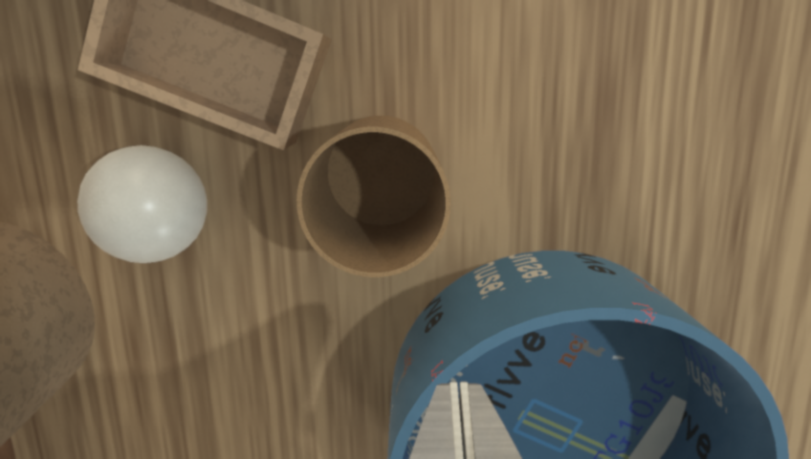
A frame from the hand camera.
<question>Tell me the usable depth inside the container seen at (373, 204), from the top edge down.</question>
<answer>about 5.6 centimeters</answer>
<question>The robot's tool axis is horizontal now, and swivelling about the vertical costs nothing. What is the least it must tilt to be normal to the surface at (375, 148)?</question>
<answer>about 90°</answer>
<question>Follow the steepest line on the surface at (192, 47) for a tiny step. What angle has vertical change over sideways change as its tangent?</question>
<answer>about 0°</answer>
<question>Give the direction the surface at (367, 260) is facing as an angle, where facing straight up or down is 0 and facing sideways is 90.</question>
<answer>about 90°</answer>
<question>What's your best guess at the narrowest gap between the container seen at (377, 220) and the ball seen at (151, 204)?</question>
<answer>about 4.2 centimeters</answer>
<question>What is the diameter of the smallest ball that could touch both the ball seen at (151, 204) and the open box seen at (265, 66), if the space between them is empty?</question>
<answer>about 1.7 centimeters</answer>
